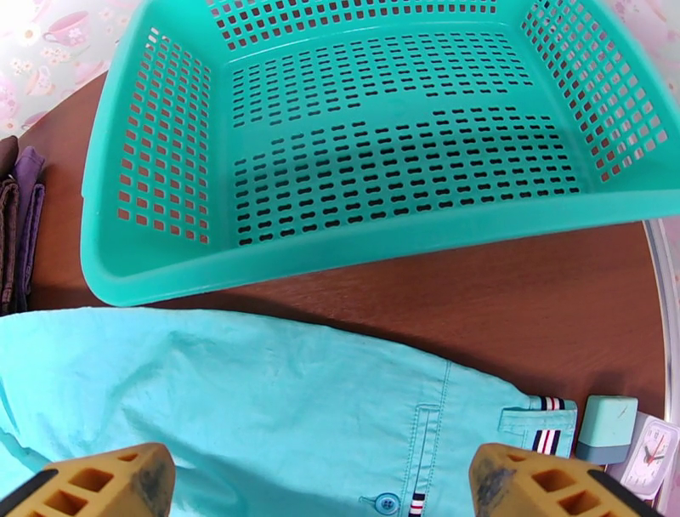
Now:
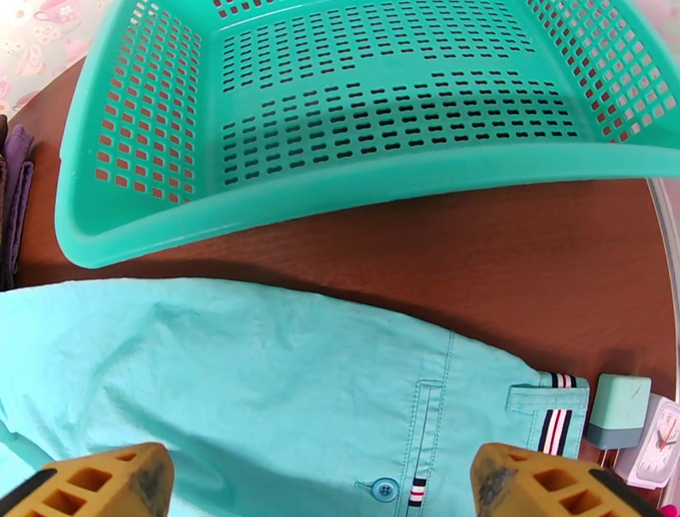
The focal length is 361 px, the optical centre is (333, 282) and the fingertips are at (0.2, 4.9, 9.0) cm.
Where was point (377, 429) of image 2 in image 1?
[380, 449]
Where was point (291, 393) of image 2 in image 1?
[301, 416]
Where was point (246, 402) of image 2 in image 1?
[260, 424]
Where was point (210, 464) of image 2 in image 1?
[224, 481]
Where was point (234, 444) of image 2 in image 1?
[247, 462]
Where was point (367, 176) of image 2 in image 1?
[374, 236]
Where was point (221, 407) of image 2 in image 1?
[235, 429]
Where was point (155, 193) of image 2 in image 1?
[173, 230]
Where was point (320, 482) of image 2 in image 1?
[328, 497]
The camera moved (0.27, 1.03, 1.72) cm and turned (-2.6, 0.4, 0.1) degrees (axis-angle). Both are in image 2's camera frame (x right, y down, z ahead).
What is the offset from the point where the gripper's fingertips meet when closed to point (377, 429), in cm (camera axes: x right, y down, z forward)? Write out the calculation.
In image 1: (380, 449)
Lens distortion: small
With the camera's turn undone = (380, 449) rotated by (2.6, -0.4, -0.1) degrees = (377, 429)
Parallax in x = 377 - 377 = 0 px, too small to triangulate
Depth by eye ≈ 18.9 cm
Right of the camera ≈ 2.5 cm
Down from the camera ≈ 8.2 cm
Offset = (right, down, depth) - fingertips = (2.5, 8.2, 18.9) - (0.2, 4.9, 9.0) = (2.3, 3.3, 9.9) cm
Between the fingers? no
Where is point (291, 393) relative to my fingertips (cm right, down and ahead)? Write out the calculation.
In image 1: (301, 416)
Lens distortion: small
With the camera's turn undone = (301, 416) rotated by (2.6, -0.4, -0.1) degrees = (299, 398)
Parallax in x = 299 - 291 = 8 px, too small to triangulate
Depth by eye ≈ 19.6 cm
Right of the camera ≈ -2.4 cm
Down from the camera ≈ 6.3 cm
Offset = (right, down, depth) - fingertips = (-2.4, 6.3, 19.6) - (0.2, 4.9, 9.0) = (-2.6, 1.4, 10.6) cm
Between the fingers? no
